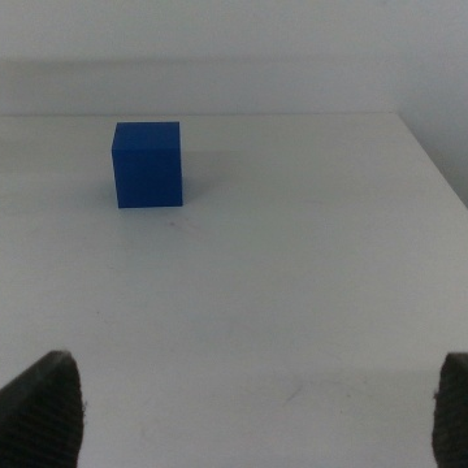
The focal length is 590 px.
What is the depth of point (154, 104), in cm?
64.3
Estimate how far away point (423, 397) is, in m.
0.306
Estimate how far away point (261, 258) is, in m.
0.415
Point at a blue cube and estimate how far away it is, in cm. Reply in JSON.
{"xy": [150, 164], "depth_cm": 44.9}
